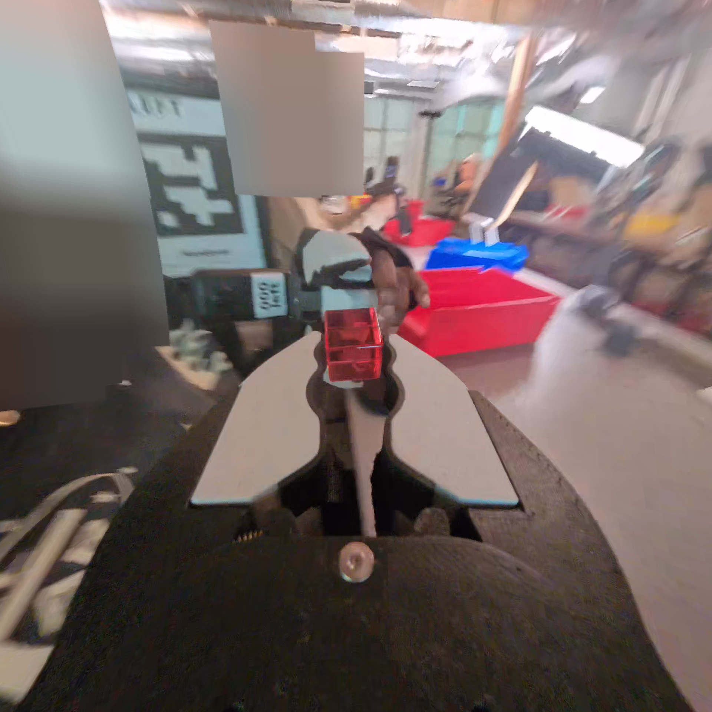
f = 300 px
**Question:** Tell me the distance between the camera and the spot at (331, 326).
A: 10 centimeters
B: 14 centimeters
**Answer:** B

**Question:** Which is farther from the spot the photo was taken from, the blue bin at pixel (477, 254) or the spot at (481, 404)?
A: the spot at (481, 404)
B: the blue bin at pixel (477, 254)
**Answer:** B

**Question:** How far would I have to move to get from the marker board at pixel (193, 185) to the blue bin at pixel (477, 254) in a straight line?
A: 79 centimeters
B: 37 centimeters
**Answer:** A

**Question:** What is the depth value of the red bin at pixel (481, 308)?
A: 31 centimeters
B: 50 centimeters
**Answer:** B

